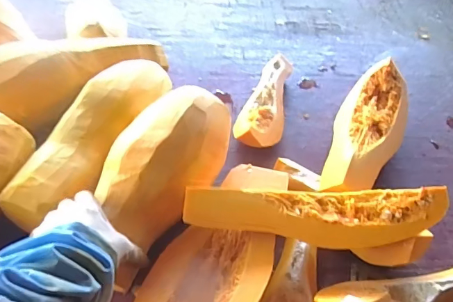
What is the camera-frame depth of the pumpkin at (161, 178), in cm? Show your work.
Opposite edges: (222, 100), (109, 222)
Actual size across the line of sight ~ 23.7 cm
Apparent size = sqrt((222 - 109)**2 + (222 - 100)**2) = 166 px
Focal length ~ 390 px
Distance from the camera = focal length * actual size / apparent size = 390 * 23.7 / 166 = 55.7 cm
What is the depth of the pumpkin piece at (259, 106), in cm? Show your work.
Opposite edges: (286, 58), (243, 144)
Actual size across the line of sight ~ 19.2 cm
Apparent size = sqrt((286 - 243)**2 + (144 - 58)**2) = 96 px
Distance from the camera = focal length * actual size / apparent size = 390 * 19.2 / 96 = 78.0 cm
